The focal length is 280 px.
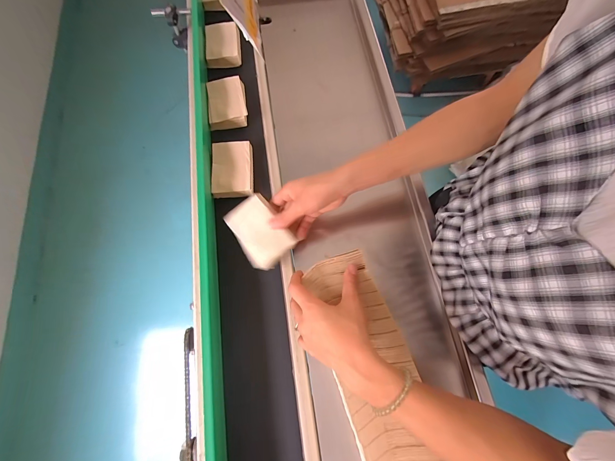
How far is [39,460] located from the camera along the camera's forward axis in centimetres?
124.9

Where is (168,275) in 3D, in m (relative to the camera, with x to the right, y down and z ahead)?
(-0.902, 0.291, 1.823)

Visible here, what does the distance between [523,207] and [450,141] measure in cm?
17.6

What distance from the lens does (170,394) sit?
1.76 m

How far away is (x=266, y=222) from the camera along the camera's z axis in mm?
439

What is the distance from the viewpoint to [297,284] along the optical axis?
14.75 inches

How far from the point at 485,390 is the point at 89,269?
70.44 inches

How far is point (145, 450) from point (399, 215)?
192.4 centimetres

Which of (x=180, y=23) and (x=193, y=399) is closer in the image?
(x=193, y=399)

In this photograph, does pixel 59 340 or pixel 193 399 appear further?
pixel 59 340

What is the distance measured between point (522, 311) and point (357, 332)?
5.90 inches

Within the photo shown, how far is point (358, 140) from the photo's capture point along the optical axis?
992 mm

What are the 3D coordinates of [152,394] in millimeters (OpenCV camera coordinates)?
(-938, 993, 1697)

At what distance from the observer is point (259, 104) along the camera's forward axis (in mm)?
610

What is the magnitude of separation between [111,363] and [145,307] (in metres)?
0.33

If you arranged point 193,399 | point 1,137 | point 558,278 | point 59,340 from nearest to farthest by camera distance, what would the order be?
point 558,278
point 193,399
point 1,137
point 59,340

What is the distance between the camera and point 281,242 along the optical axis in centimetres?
43.6

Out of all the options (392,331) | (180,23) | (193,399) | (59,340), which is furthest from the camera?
(59,340)

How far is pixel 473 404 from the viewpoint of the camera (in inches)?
11.54

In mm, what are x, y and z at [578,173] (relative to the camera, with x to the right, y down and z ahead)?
(192, -40, 198)

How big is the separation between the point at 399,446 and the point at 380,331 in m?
0.13

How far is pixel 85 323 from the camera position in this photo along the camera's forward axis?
1513 mm

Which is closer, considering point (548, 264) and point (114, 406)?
point (548, 264)
